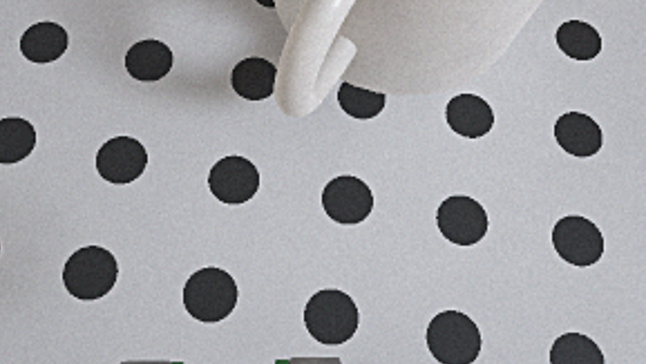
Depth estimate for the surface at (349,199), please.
About 20.6 centimetres.
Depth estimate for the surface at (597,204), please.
About 21.5 centimetres.
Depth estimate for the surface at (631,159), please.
About 22.1 centimetres.
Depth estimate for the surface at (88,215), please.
About 19.6 centimetres.
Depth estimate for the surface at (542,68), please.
About 22.8 centimetres.
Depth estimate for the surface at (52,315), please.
About 18.6 centimetres.
